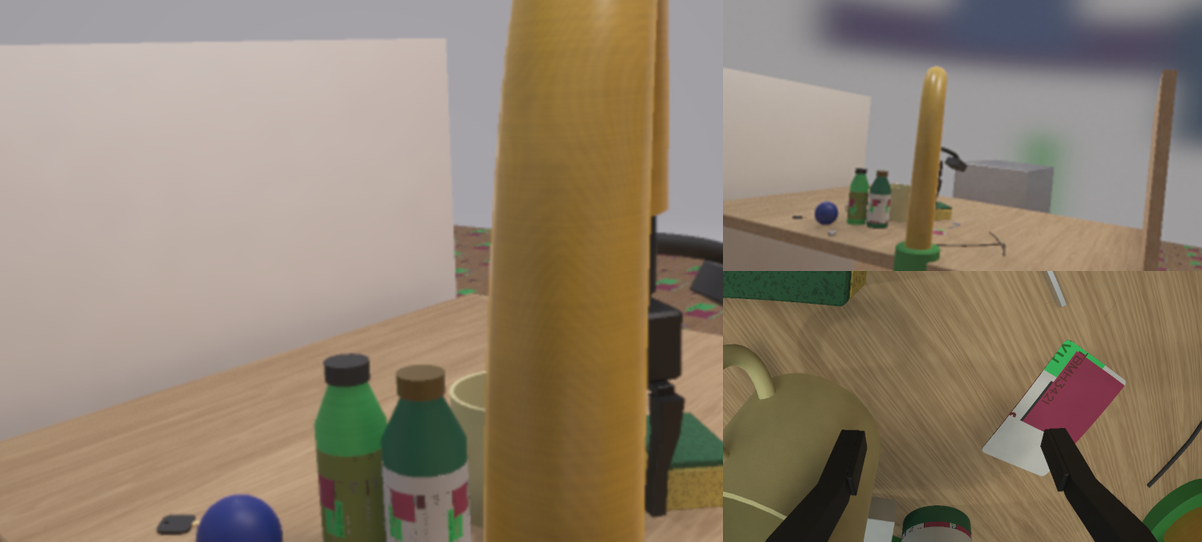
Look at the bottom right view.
What distance is the mug at (769, 464) from the camera at in centimetres? 10.5 cm
What distance is the card at (1055, 404) from the camera at in centimetres? 18.5 cm
What distance is point (865, 418) from the camera at in centimetres? 17.1 cm
What distance is point (954, 519) from the camera at in centimetres? 22.1 cm
What distance is point (1122, 386) from the camera at in centimetres? 18.2 cm
What distance is point (1161, 397) from the camera at in centimetres? 19.1 cm
From where this photo was taken, how far away is point (1054, 424) in centimetres? 19.3 cm
What distance separates point (927, 330) from the camera in centimetres? 15.6 cm
